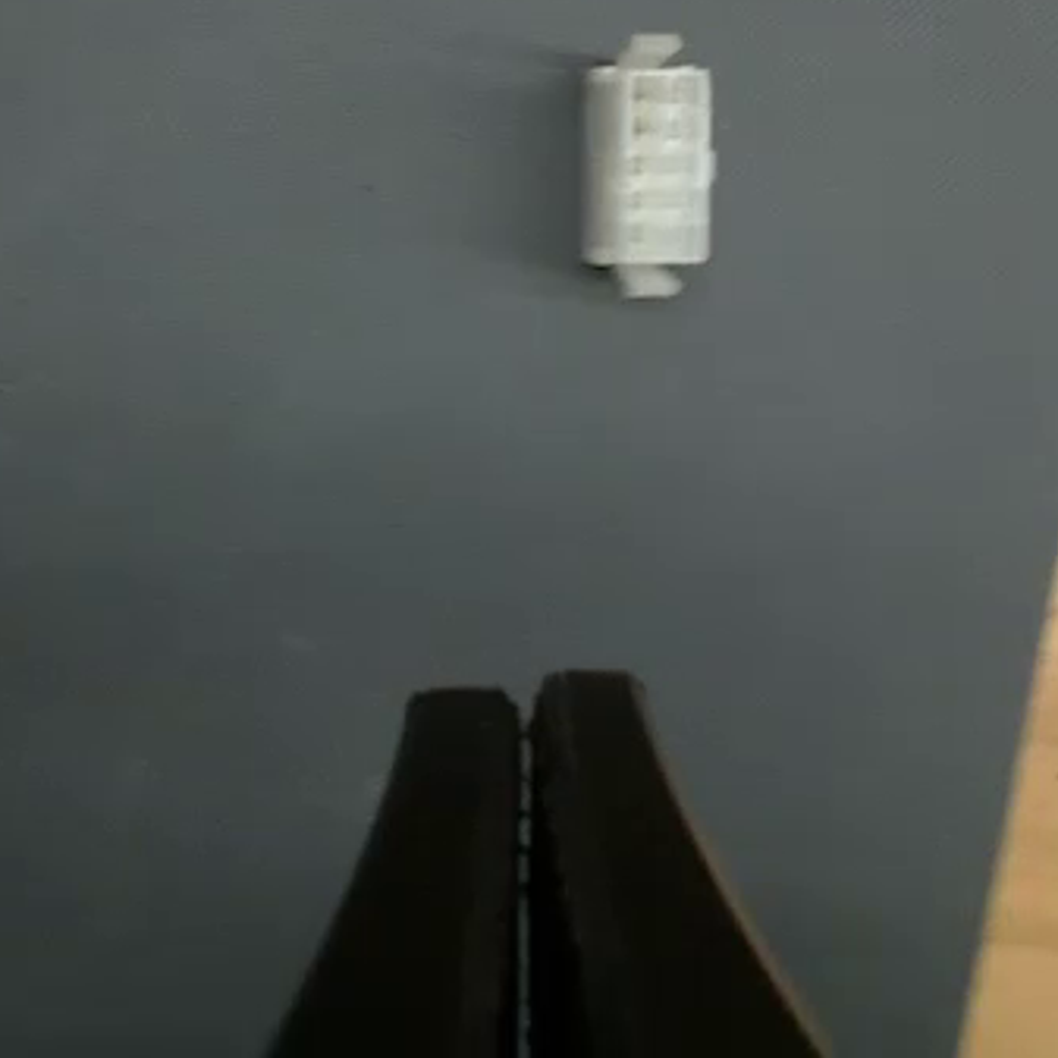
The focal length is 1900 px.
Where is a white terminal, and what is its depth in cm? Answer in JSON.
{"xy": [651, 161], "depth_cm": 22.0}
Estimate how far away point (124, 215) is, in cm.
23.6
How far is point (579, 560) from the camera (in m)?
0.242
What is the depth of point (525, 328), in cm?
24.0
